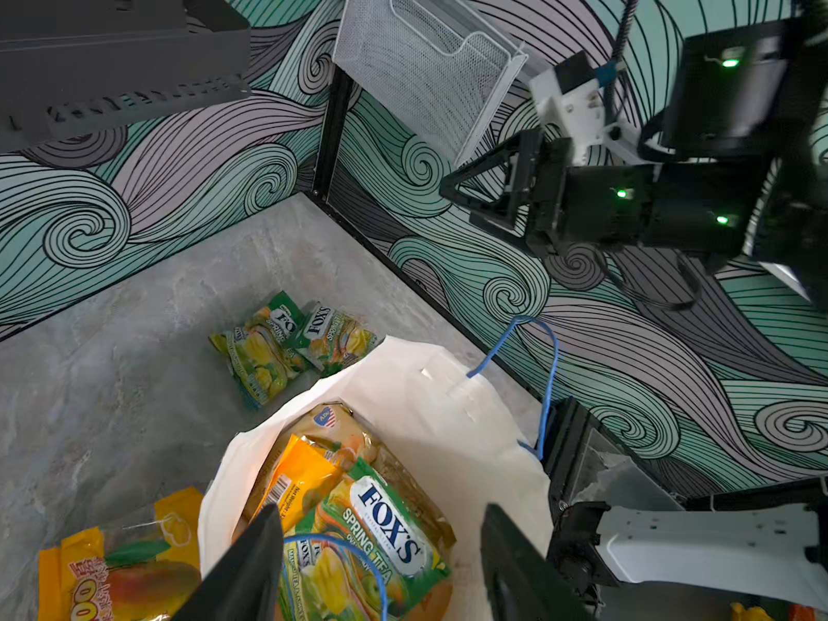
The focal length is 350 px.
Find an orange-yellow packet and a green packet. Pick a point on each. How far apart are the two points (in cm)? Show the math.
Orange-yellow packet: at (306, 475), depth: about 40.4 cm
Green packet: at (265, 363), depth: about 53.6 cm
Offset in the image plane: about 14.0 cm
Depth offset = 53.6 - 40.4 = 13.2 cm
Distance = sqrt(offset in the image plane^2 + depth offset^2) = sqrt(14.0^2 + 13.2^2) = 19.2 cm
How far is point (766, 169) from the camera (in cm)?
21.2
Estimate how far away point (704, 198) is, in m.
0.228
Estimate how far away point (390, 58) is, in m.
0.522
